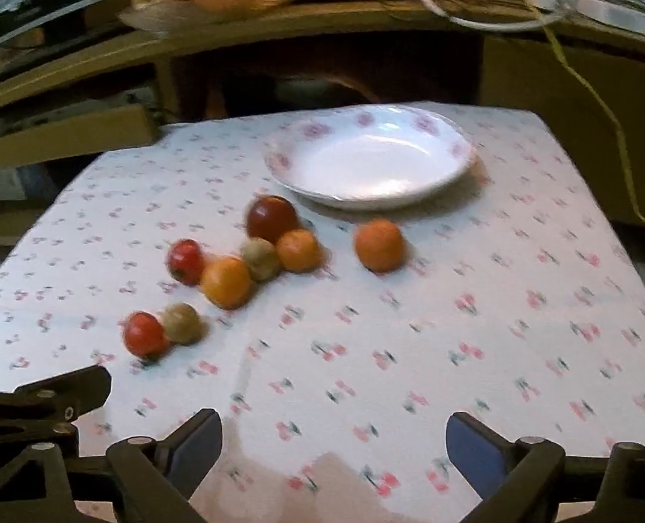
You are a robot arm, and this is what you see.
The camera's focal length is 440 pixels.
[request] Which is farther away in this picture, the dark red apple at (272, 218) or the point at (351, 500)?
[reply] The dark red apple at (272, 218).
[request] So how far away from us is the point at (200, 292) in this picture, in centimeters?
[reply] 31.6cm.
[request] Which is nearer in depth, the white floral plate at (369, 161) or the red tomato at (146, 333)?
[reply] The red tomato.
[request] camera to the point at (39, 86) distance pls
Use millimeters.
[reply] 499mm.
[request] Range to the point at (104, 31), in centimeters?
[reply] 66.3cm.
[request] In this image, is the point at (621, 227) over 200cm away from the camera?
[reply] No.
